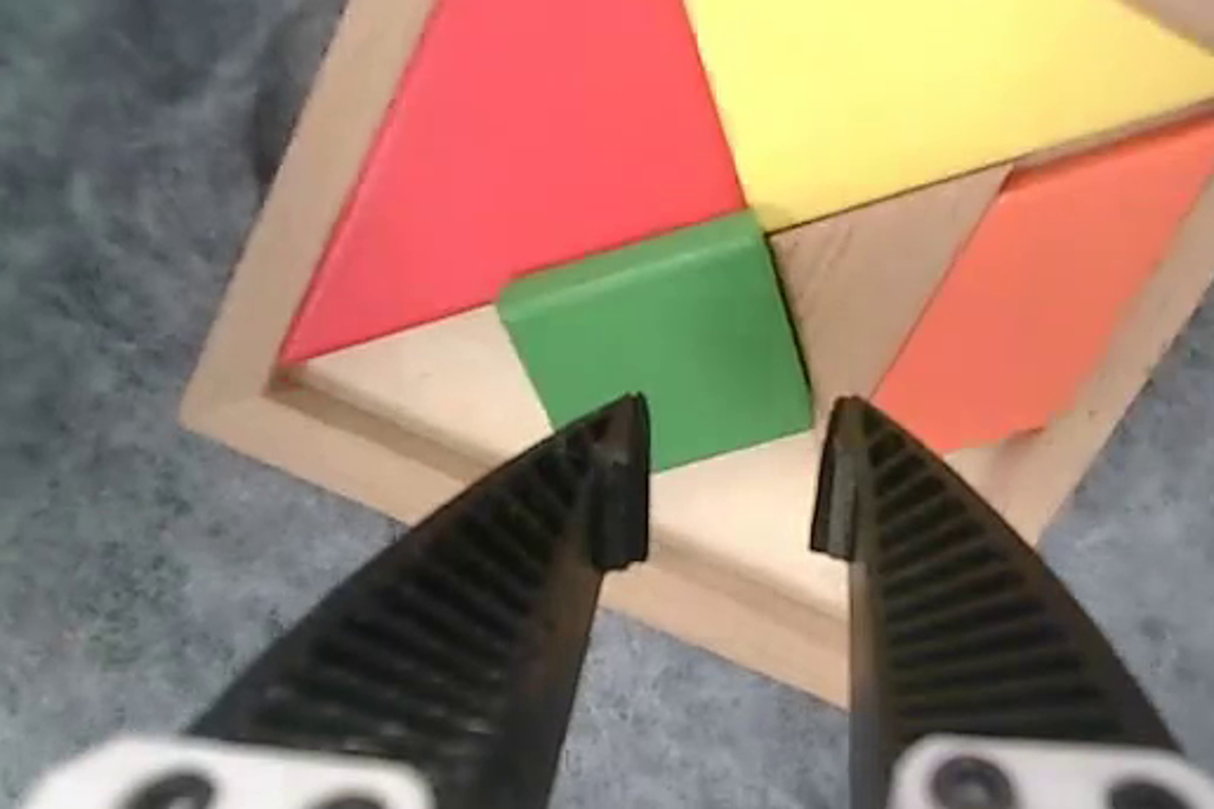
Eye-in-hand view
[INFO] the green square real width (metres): 0.037
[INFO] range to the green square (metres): 0.148
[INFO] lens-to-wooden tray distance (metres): 0.142
